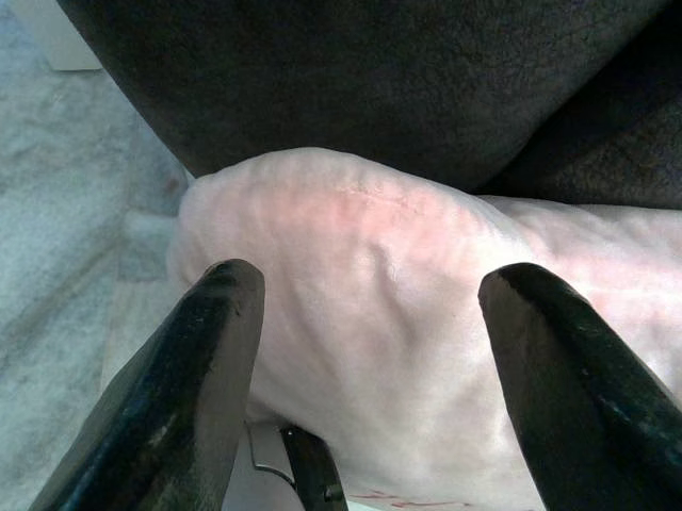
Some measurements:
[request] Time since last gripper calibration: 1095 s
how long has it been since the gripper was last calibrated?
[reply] It has been 1095 s since the last gripper calibration.
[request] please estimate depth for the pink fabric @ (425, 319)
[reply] 0.151 m.
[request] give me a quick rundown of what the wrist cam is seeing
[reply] Two dark gripper fingers reach in from the bottom corners over a soft, pale pink, wrinkled item. A dark, textured surface fills the top of the view, and a mottled greyish surface is on the left.
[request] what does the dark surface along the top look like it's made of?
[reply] Leather or something leather-like
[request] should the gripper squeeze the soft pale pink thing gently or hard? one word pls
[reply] Gently
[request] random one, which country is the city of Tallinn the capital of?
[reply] Estonia
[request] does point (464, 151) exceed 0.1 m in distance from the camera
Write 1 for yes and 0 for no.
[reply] 1
